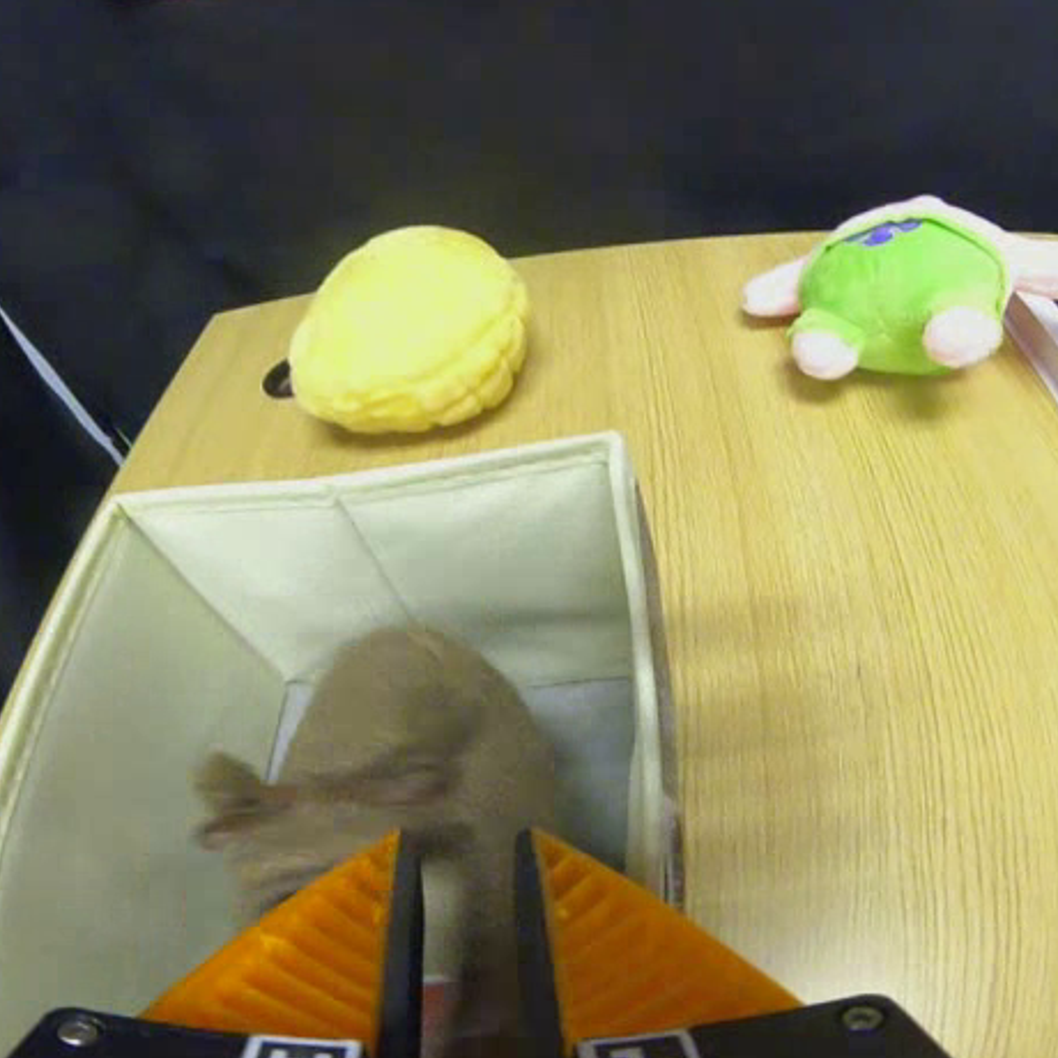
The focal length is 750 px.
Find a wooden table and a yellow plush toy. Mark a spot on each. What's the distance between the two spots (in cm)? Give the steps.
Wooden table: pixel (1043, 755), depth: about 25.0 cm
Yellow plush toy: pixel (410, 330), depth: about 42.3 cm
Gap across the image: about 38.3 cm
Depth gap = 42.3 - 25.0 = 17.3 cm
Straight-line distance = sqrt(gap across the image^2 + depth gap^2) = sqrt(38.3^2 + 17.3^2) = 42.0 cm
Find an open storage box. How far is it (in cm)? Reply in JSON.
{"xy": [77, 755], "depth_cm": 22.2}
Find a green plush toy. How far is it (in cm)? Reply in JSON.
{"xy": [891, 293], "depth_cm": 34.5}
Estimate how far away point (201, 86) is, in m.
0.570
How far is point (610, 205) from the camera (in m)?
0.631
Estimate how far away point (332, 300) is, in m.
0.447
